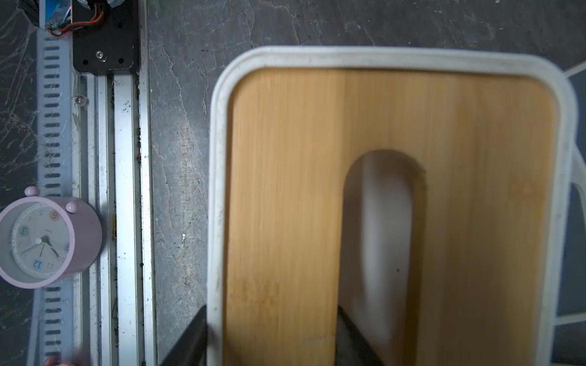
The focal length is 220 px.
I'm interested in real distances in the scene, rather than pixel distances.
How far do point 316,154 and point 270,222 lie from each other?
0.026m

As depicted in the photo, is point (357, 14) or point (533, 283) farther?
point (357, 14)

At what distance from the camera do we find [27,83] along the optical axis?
23.8 cm

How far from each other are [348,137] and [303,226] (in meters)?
0.032

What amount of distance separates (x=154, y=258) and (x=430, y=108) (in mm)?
283

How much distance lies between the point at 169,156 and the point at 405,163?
0.826 ft

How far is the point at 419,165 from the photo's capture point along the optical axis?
0.081 meters

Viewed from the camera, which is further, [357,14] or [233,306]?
[357,14]

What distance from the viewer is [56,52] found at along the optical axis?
0.243 meters

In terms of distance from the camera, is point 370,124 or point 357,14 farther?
point 357,14

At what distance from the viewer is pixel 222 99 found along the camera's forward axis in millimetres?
73

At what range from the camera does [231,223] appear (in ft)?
0.237

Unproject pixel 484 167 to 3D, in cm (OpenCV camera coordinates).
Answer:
(6.5, -0.5, 8.3)

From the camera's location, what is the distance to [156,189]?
249 mm

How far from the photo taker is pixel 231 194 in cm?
7.3

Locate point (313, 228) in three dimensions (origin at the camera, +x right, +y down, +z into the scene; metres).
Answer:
(0.006, 0.014, 0.075)

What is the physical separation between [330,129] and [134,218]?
0.265 metres

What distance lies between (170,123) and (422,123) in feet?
0.859

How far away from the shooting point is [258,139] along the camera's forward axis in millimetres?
74

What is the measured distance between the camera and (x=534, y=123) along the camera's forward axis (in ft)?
0.271

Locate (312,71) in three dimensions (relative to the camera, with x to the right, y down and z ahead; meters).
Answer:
(0.006, -0.035, 0.076)
